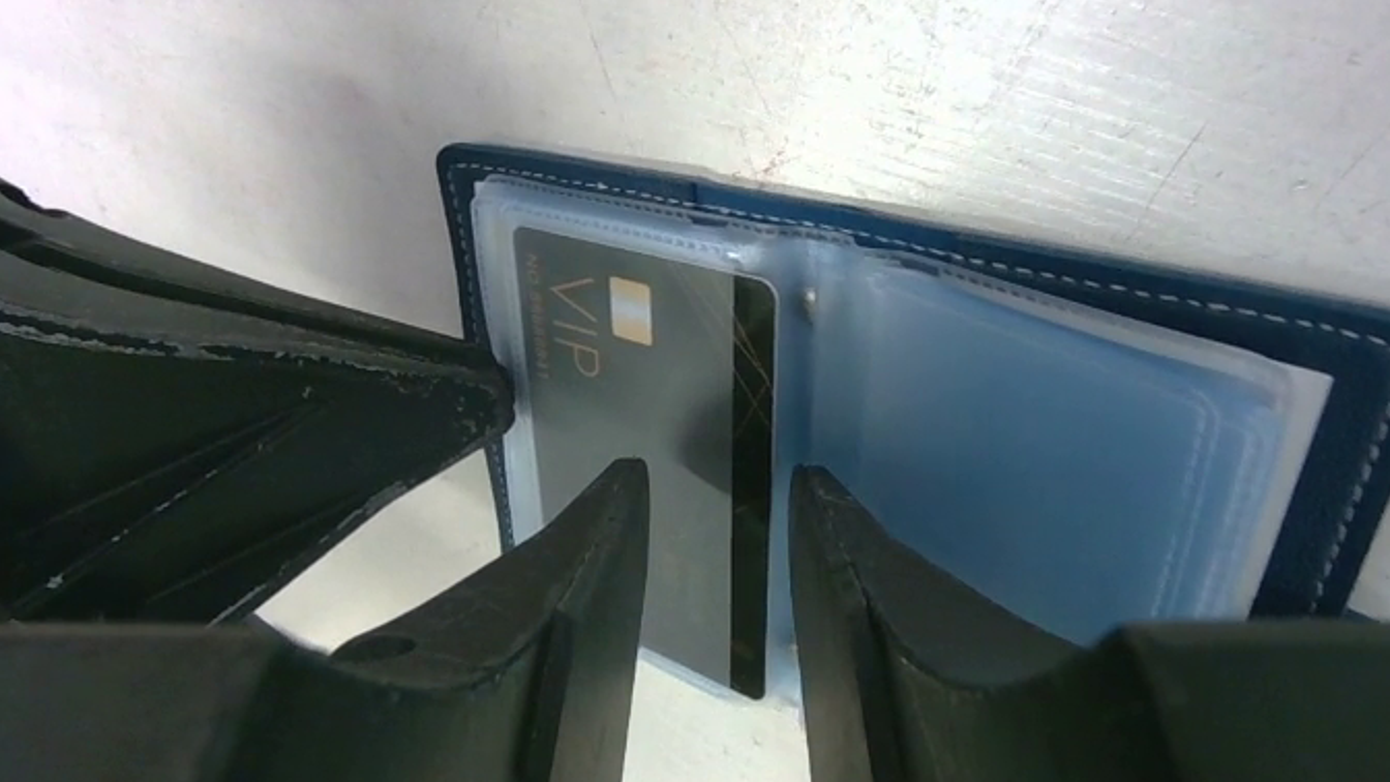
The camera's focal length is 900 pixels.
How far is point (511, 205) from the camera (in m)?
0.162
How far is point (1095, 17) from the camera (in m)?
0.108
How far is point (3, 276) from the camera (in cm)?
11.7
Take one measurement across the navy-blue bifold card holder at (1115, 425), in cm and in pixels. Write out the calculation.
True span ≈ 13.9 cm
Opposite edges: (518, 396), (1362, 558)
Span in the image = √((1362 - 518)² + (558 - 396)²) = 859 px
